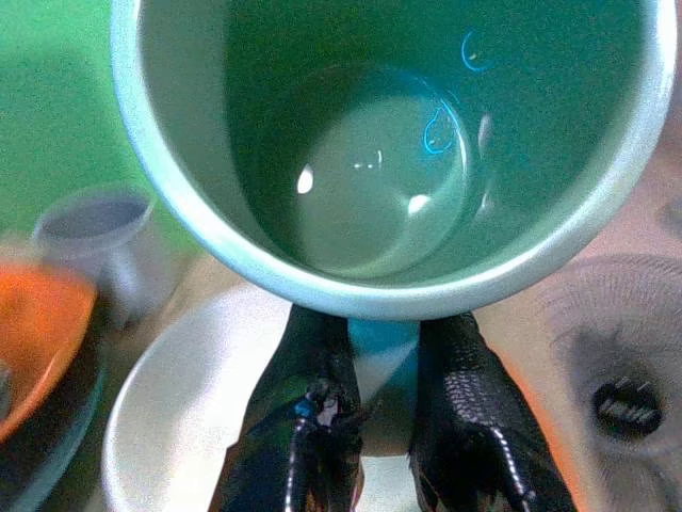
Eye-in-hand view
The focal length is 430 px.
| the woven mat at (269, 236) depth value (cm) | woven mat not found |
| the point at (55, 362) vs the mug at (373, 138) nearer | mug at (373, 138) |
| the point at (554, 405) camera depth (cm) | 28.0 |
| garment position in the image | not in frame |
